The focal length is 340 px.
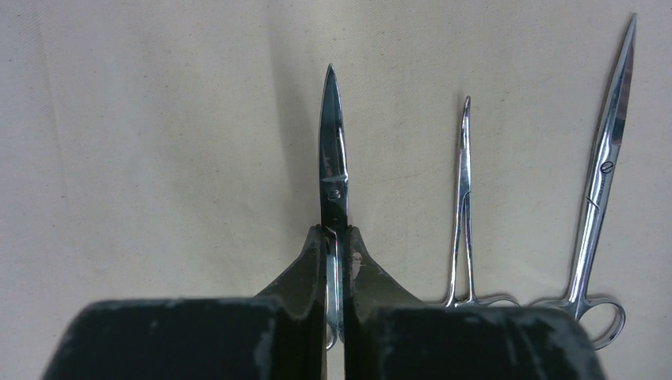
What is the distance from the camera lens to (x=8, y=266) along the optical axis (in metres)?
0.15

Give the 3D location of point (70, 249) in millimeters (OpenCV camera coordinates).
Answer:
(-117, 25, 146)

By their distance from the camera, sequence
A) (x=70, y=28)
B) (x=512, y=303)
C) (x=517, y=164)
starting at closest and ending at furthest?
(x=70, y=28)
(x=517, y=164)
(x=512, y=303)

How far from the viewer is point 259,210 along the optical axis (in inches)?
5.75

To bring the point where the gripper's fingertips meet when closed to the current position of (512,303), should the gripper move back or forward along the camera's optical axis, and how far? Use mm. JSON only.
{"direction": "forward", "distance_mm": 19}

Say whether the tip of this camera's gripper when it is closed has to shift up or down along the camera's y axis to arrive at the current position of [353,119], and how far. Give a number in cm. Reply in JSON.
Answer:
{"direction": "up", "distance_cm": 4.7}

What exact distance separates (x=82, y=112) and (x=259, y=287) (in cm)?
10.0

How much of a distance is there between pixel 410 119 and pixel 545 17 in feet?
0.21

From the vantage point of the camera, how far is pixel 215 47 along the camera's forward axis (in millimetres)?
126

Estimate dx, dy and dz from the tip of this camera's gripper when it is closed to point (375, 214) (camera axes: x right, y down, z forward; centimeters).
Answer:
(1.7, -0.9, 0.1)

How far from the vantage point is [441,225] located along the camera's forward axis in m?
0.15

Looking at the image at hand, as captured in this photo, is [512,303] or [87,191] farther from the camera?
[512,303]

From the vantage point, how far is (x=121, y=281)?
15.2cm

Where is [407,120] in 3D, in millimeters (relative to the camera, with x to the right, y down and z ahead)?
(27, -29, 139)

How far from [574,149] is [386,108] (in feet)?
0.28

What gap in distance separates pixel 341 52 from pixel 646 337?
214 millimetres

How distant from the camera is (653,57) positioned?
13.7 cm

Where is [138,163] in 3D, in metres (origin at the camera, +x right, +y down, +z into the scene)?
(-0.082, -0.011, 0.137)

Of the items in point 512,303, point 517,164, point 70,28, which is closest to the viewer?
point 70,28

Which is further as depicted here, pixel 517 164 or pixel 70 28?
pixel 517 164

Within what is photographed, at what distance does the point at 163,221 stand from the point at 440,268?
0.12m

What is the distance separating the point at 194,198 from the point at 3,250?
0.278ft

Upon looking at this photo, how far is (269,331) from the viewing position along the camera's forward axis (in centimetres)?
3.4

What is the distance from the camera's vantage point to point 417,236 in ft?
0.51

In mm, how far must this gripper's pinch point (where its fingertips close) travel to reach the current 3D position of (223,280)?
56

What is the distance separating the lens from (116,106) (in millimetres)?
130

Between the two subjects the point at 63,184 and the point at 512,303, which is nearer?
the point at 63,184
